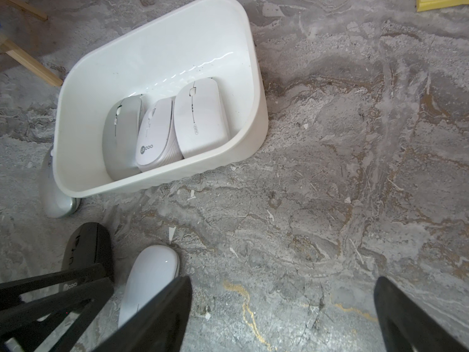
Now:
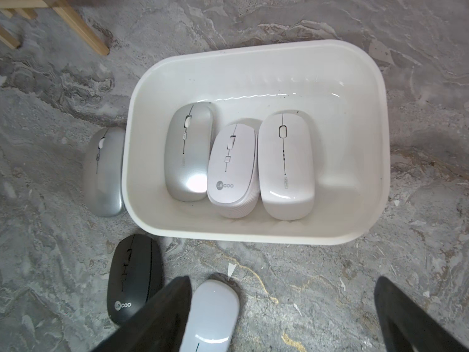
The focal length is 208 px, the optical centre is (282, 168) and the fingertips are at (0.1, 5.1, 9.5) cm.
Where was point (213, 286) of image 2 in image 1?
[153, 249]
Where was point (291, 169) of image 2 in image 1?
[200, 117]
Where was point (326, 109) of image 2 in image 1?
[232, 67]
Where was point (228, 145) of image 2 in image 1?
[148, 116]
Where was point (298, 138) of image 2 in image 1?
[206, 92]
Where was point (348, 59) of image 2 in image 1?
[223, 10]
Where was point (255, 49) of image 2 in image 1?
[149, 24]
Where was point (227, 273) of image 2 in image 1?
[168, 237]
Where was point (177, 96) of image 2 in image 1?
[108, 93]
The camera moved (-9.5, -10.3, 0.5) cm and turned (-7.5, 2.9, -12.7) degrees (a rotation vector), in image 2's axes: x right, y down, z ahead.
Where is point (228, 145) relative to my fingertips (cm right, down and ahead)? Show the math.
Same point in image 1: (148, 116)
Lens distortion: small
Without the rotation = (148, 116) rotated by (7.5, -2.9, 12.7) degrees = (144, 51)
Disparity in y = 51 - 145 = -94 px
Pixels from centre = 51 - 168 = -117 px
Depth = (focal length * move down - pixels from centre * move ahead) / disparity = (208 * (-10.3) - (-117) * 0.5) / (-94) = (-2142.4 - (-58.5)) / (-94) = -2083.9 / (-94) = 22.2 cm
Right of the camera = (x - centre x) * depth / focal length = (228 - 282) * 22.2 / 208 = -5.8 cm
Down from the camera = (y - centre y) * depth / focal length = (145 - 168) * 22.2 / 208 = -2.5 cm
Offset = (right, down, depth) - fingertips = (-5.8, -2.5, 22.2) - (0.1, 5.1, 9.5) = (-5.9, -7.6, 12.7) cm
Would the fingertips close on that exact spot? no
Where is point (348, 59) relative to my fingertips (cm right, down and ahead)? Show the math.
Same point in image 1: (223, 10)
Lens distortion: small
Without the rotation = (223, 10) rotated by (7.5, -2.9, 12.7) degrees = (248, -53)
Disparity in y = -53 - 59 = -112 px
Pixels from centre = -53 - 168 = -221 px
Depth = (focal length * move down - pixels from centre * move ahead) / disparity = (208 * (-10.3) - (-221) * 0.5) / (-112) = (-2142.4 - (-110.5)) / (-112) = -2031.9 / (-112) = 18.1 cm
Right of the camera ~ 5.8 cm
Down from the camera ~ -8.8 cm
Offset = (right, down, depth) - fingertips = (5.8, -8.8, 18.1) - (0.1, 5.1, 9.5) = (5.7, -13.9, 8.6) cm
Would the fingertips close on that exact spot? no
